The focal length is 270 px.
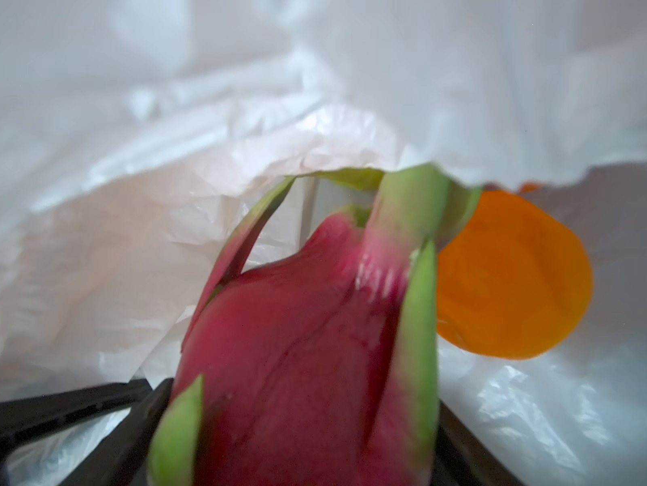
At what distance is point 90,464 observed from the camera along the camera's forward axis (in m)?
0.061

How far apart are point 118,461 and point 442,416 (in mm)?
88

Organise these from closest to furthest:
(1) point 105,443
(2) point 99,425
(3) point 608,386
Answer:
1. (1) point 105,443
2. (2) point 99,425
3. (3) point 608,386

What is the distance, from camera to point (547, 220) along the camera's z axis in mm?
127

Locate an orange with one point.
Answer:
(513,278)

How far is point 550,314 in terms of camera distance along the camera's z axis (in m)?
0.126

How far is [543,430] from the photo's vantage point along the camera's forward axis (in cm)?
15.8

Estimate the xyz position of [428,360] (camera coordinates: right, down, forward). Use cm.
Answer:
(2.4, 2.6, 6.9)

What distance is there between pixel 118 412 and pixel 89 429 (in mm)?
13

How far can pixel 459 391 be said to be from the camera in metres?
0.171

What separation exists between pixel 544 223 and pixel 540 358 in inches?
2.96

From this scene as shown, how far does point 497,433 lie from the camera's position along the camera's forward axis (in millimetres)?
165

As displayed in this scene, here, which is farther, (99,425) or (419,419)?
(99,425)

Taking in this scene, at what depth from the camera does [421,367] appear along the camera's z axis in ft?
0.224

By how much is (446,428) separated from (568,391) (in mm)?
122

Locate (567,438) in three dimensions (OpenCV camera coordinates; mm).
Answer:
(121, 91, 155)

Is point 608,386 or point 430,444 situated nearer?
point 430,444

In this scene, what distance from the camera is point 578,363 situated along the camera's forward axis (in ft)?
0.515

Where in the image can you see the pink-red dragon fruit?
[291,336]
